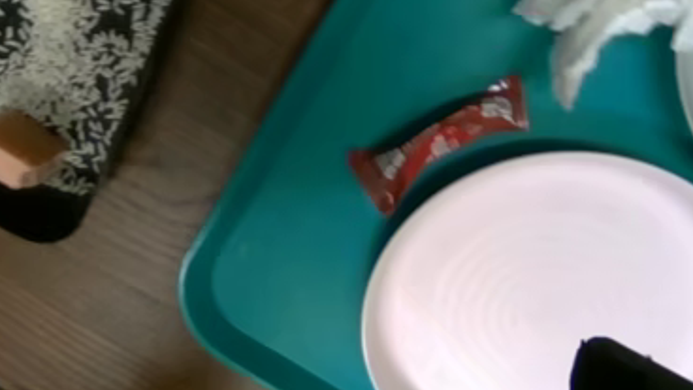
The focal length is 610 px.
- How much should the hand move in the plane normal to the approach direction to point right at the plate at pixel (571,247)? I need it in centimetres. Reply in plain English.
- Aligning the claw with the plate at pixel (571,247) in the end effector's frame takes 14.3 cm to the right and 10.5 cm down.
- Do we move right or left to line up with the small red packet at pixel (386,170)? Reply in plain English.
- I'm going with right.
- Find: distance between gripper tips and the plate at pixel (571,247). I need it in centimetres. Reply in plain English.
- 25.0 cm from the fingertips.
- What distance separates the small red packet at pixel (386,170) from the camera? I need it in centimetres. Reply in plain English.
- The depth is 28.9 cm.
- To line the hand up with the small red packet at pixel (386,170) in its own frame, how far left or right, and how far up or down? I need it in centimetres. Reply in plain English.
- The gripper should go 5.0 cm to the right and 6.6 cm down.
